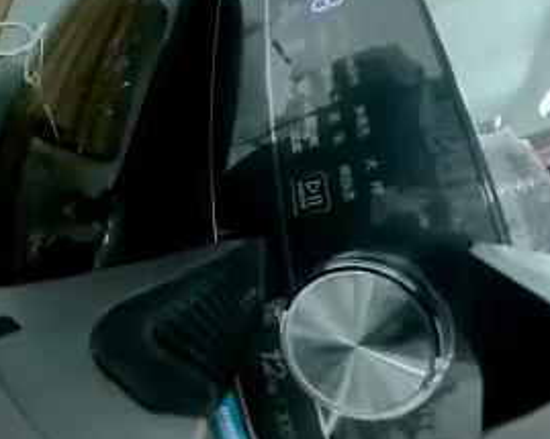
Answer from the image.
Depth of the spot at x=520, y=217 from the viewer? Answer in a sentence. The picture puts the spot at x=520, y=217 at a depth of 0.738 metres.
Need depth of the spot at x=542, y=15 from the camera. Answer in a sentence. The z-distance from the camera to the spot at x=542, y=15 is 1.605 metres.
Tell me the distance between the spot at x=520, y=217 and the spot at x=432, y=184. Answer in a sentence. Going straight from the spot at x=520, y=217 to the spot at x=432, y=184 covers 0.886 metres.
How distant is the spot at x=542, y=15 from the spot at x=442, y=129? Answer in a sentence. The actual distance between the spot at x=442, y=129 and the spot at x=542, y=15 is close to 3.138 metres.
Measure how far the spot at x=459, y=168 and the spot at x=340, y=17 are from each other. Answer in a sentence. Going straight from the spot at x=459, y=168 to the spot at x=340, y=17 covers 0.102 metres.
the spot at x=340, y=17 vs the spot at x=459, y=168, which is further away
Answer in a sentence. For the spot at x=340, y=17 versus the spot at x=459, y=168, the deeper object is the spot at x=340, y=17.
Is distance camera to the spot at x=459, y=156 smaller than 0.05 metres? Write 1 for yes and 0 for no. 0
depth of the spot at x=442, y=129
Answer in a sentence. In camera coordinates, the spot at x=442, y=129 has a depth of 0.110 metres.
